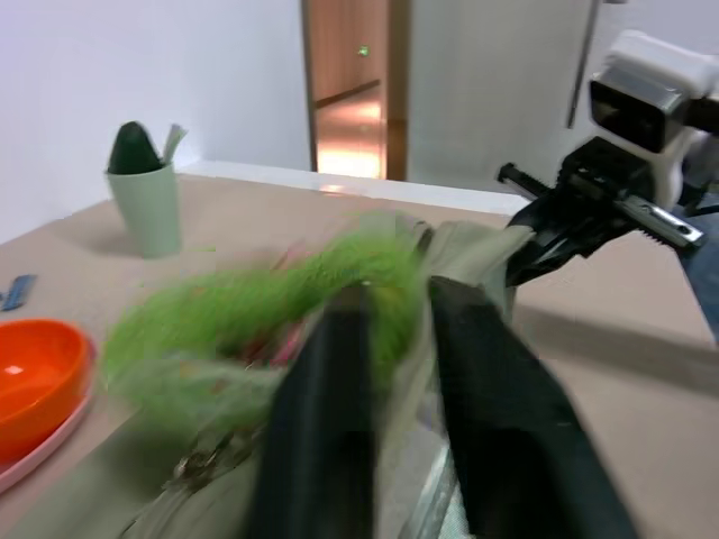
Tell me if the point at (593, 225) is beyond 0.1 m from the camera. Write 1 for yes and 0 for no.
1
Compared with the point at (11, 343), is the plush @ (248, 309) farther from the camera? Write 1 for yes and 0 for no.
0
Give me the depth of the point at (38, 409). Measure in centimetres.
It's 26.1 cm away.
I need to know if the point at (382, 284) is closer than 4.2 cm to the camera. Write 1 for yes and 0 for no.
0
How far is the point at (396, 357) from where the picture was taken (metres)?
The point at (396, 357) sits about 0.103 m away.
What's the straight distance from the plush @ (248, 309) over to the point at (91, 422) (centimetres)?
I'd say 25.4 cm.
